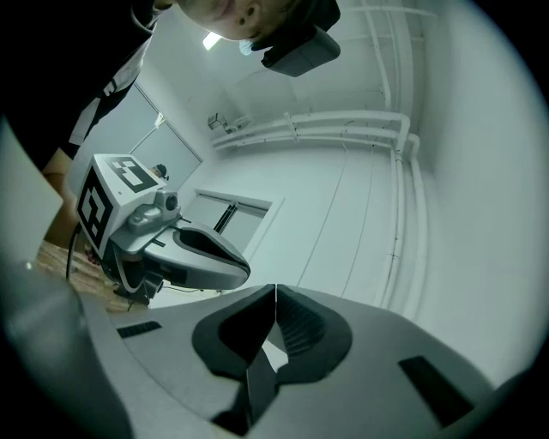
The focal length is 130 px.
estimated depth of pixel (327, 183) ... 1.21m
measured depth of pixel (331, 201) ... 1.10m
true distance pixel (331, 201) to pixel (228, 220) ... 1.32m
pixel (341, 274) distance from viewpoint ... 0.78m
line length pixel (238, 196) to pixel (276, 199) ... 0.61m
